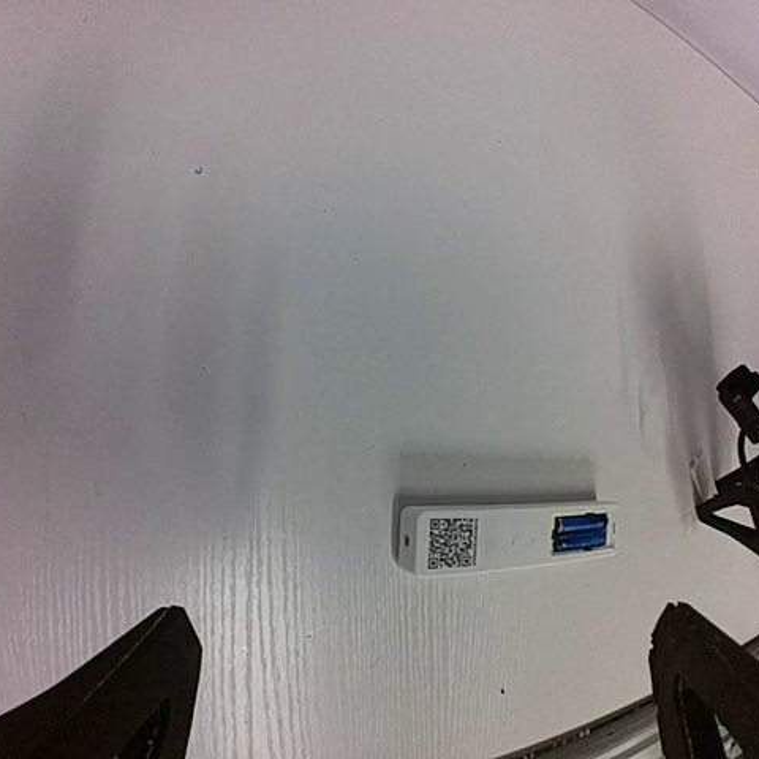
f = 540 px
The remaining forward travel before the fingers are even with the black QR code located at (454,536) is 14.4 centimeters.
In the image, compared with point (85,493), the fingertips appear lower.
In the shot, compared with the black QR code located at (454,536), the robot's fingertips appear lower.
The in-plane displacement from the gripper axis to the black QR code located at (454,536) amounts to 1.6 centimeters to the right and 10.4 centimeters down.
